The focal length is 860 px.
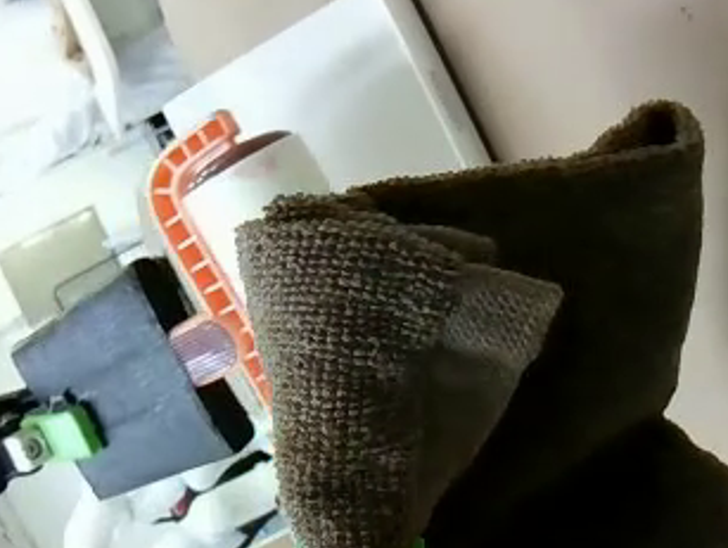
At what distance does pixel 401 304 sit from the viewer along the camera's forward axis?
11.5cm

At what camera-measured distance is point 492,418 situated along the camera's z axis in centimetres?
12.4

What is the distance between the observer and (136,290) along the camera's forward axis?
12.16 inches

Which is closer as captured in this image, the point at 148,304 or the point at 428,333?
the point at 428,333

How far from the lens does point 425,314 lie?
115 mm

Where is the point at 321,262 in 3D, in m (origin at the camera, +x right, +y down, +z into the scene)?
(-0.006, -0.002, 0.116)

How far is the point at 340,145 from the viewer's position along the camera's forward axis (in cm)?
34.9

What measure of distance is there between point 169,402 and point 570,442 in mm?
196

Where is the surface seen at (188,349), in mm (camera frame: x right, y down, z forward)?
(-62, 27, 300)

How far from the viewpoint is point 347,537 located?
4.59 inches

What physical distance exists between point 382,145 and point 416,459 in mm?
238

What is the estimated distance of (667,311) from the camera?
156 millimetres

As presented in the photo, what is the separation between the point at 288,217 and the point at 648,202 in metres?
0.066

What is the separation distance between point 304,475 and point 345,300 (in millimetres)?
25

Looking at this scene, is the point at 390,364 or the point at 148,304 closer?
the point at 390,364

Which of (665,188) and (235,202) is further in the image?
(235,202)

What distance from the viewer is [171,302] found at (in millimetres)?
308

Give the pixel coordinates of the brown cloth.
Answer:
[520,430]
